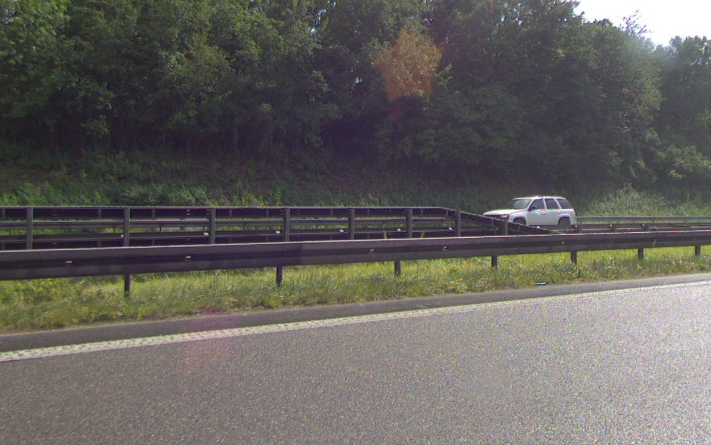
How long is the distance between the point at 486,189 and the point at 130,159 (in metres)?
24.7

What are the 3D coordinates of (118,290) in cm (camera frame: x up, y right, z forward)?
(-81, -299, 772)

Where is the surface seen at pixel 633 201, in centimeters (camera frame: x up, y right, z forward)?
(172, 2348, 5283)

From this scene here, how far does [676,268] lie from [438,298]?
5.08 meters

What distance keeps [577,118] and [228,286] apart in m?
48.0

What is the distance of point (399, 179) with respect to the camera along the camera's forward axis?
41912 millimetres

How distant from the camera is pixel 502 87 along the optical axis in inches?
1897

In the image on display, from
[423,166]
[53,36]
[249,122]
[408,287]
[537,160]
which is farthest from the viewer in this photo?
[537,160]

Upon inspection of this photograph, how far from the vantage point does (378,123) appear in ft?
139

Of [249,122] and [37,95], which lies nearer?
[37,95]

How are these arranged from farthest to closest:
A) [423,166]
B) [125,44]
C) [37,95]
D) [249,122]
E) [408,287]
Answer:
[423,166] → [249,122] → [125,44] → [37,95] → [408,287]

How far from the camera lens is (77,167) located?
31.5 metres

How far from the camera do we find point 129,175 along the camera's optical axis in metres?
32.6

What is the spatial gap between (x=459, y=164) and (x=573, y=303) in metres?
38.9

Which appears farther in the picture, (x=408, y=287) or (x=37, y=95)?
(x=37, y=95)

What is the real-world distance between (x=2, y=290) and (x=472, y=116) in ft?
135

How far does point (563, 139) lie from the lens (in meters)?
48.2

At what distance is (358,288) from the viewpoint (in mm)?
8250

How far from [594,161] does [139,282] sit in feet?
168

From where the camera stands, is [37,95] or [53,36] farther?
[53,36]

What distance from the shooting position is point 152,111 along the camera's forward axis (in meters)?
35.8

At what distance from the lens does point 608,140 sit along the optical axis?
54.5 metres

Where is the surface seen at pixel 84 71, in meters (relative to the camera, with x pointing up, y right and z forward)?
(7.62, -14.30, 31.61)
